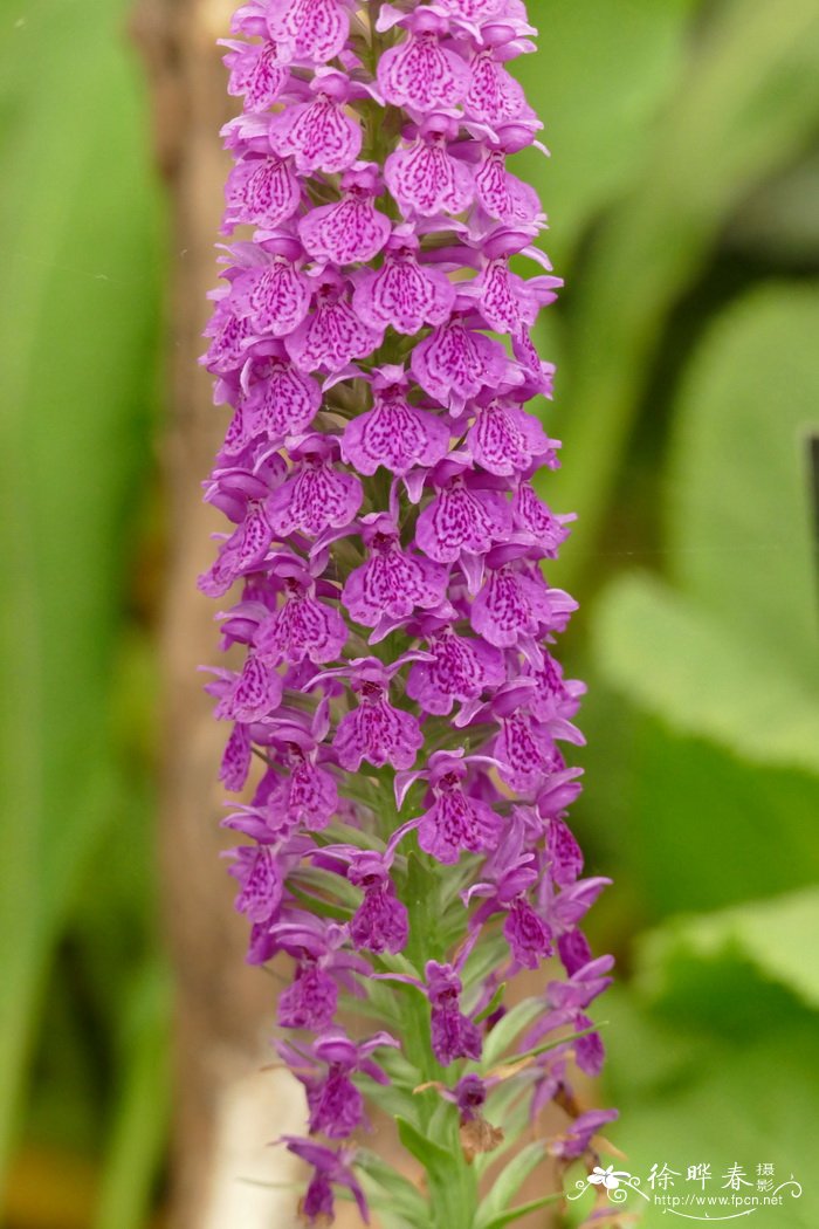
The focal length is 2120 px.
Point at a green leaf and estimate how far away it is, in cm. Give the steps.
Location: (509, 1030)
Edge pixels: (481, 1065), (536, 999)
Span in the image = sqrt((536 - 481)**2 + (1065 - 999)**2) = 86 px
True span ~ 1.3 cm
Depth = focal length * true span / span in the image = 2120 * 1.3 / 86 = 32.0 cm
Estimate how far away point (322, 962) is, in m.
0.299
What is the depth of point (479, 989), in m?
0.313
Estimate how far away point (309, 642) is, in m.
0.287
